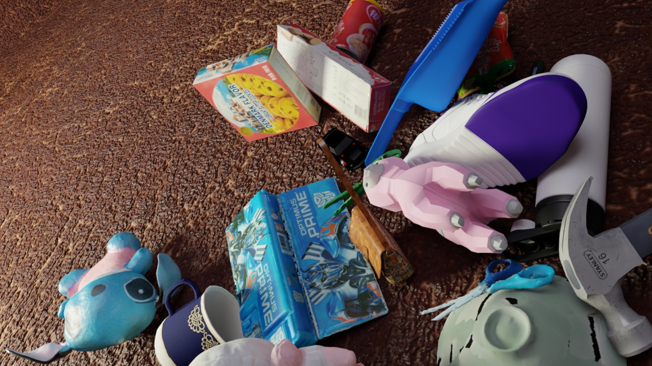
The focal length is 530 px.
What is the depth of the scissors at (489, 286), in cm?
49.4
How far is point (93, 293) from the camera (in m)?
0.698
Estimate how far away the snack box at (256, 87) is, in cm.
82.8
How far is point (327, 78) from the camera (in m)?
0.791
